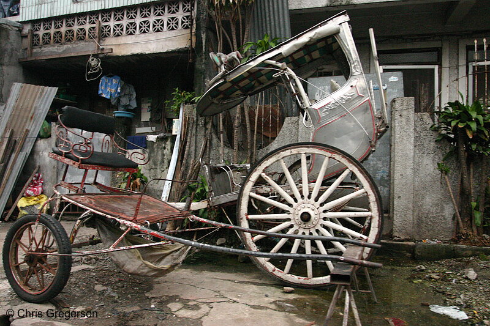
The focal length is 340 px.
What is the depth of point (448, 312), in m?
2.81
